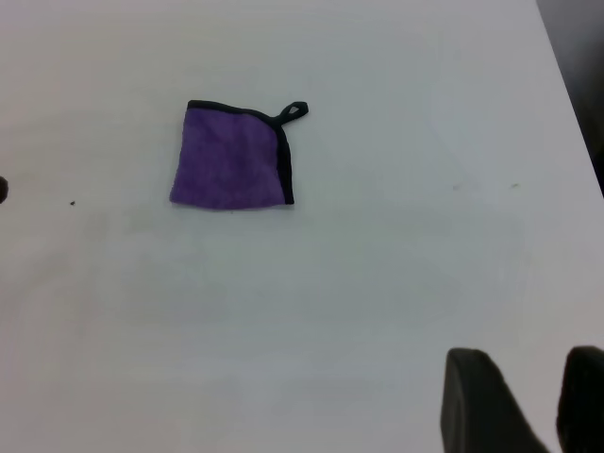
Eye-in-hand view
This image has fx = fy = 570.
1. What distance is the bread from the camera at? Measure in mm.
not visible
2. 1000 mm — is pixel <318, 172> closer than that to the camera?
yes
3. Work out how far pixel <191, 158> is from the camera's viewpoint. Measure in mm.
577 mm
